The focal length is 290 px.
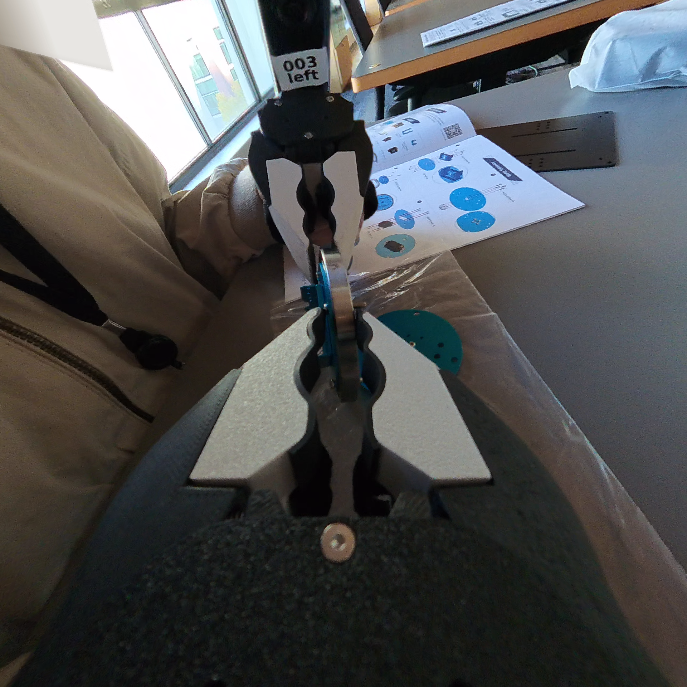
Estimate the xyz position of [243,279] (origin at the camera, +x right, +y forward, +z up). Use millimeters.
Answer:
(-117, 336, 75)

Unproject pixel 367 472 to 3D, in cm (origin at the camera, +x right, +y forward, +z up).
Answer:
(1.4, 16.9, -7.6)

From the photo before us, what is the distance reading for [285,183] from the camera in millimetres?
206

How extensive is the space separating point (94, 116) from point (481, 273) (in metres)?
0.332

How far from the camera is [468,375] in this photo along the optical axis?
191 millimetres

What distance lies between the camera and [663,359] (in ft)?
0.540

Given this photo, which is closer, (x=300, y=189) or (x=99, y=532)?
(x=99, y=532)

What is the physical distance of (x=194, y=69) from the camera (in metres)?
2.338

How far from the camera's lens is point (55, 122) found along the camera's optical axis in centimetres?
19.4

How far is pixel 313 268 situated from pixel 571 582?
0.178 m

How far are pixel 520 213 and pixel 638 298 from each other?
0.423ft

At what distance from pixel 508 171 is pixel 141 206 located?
37.4 centimetres

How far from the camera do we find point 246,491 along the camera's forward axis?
62 mm

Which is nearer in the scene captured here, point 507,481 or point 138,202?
point 507,481

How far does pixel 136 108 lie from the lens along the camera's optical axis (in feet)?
6.132

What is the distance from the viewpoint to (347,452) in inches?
7.10

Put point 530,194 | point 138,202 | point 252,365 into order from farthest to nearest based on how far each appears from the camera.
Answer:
point 530,194
point 138,202
point 252,365
